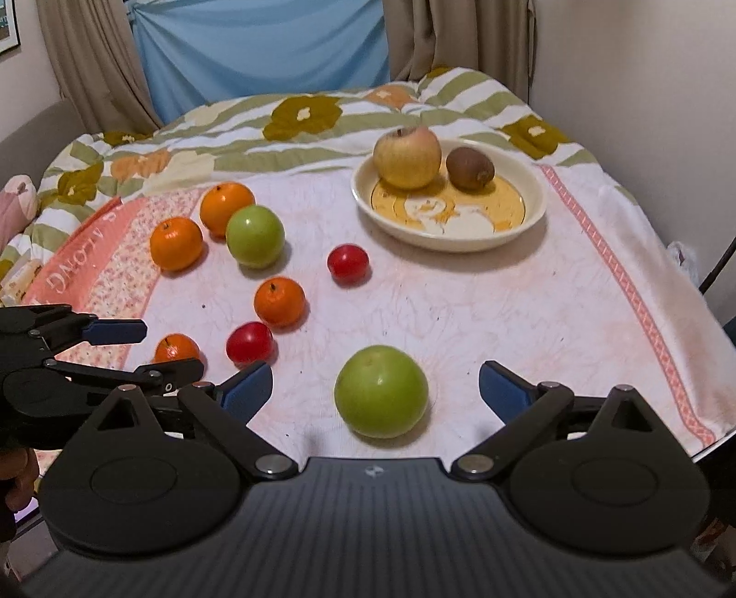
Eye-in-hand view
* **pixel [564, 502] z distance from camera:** 1.6 inches
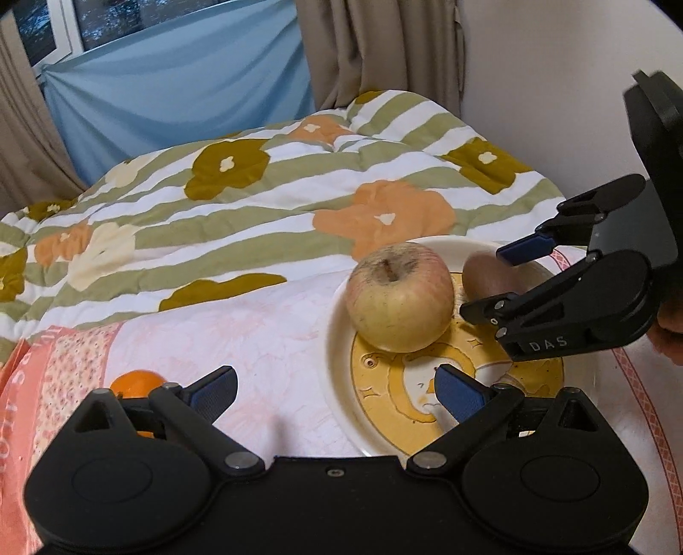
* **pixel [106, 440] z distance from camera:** 2.2 inches
